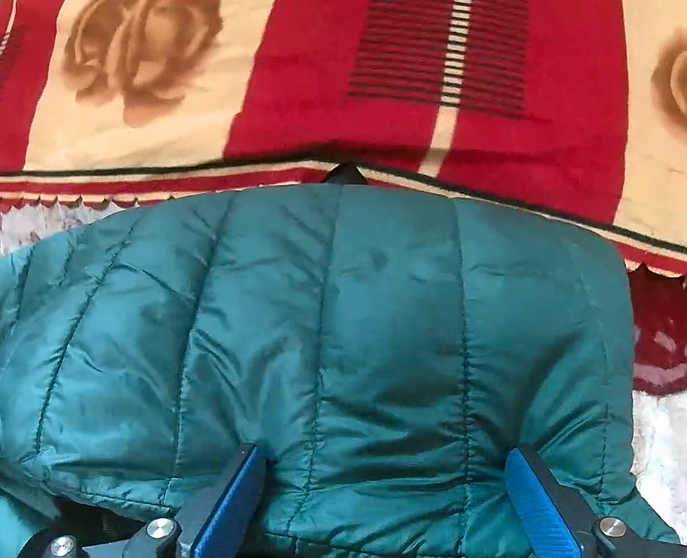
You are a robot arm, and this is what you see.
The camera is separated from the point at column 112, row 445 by 9.0cm.
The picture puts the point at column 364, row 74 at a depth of 23.5cm.
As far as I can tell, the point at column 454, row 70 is 22.6cm from the camera.
